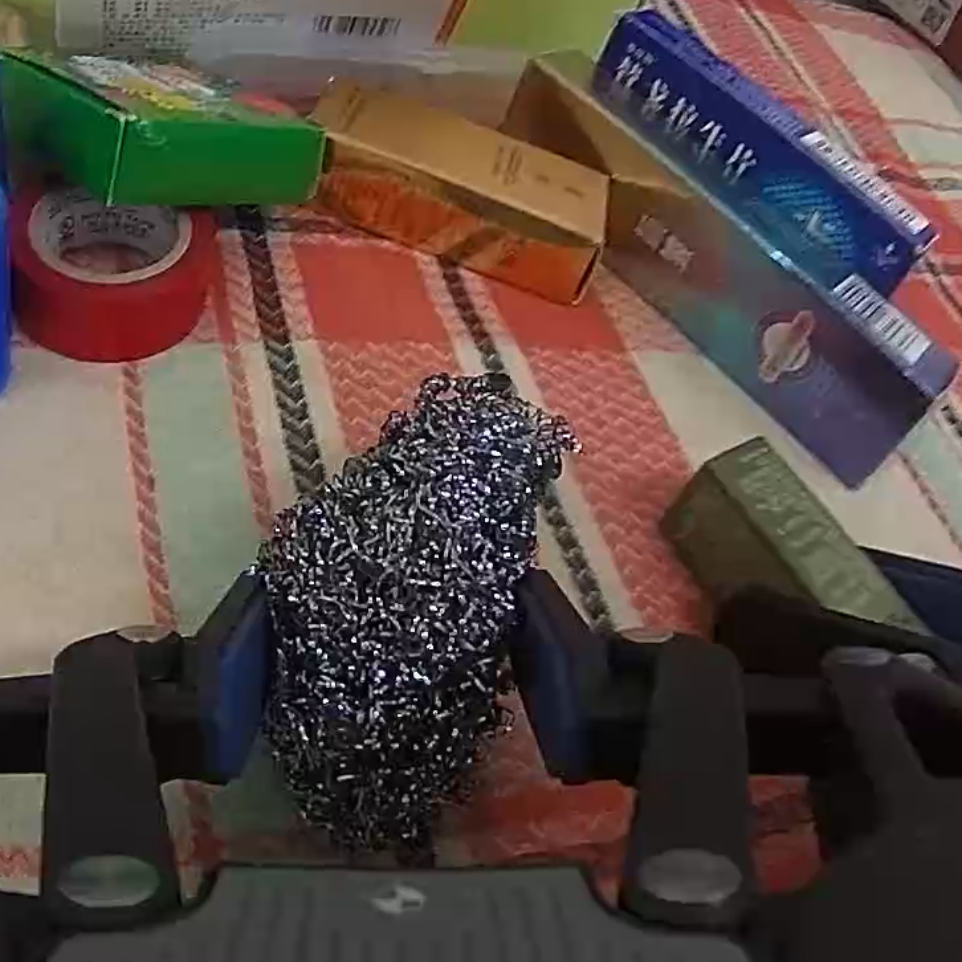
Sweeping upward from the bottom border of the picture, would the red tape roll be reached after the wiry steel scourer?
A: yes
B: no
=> A: yes
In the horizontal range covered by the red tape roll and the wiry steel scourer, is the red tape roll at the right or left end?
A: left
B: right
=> A: left
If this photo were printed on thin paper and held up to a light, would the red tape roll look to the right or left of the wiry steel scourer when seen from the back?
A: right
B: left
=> A: right
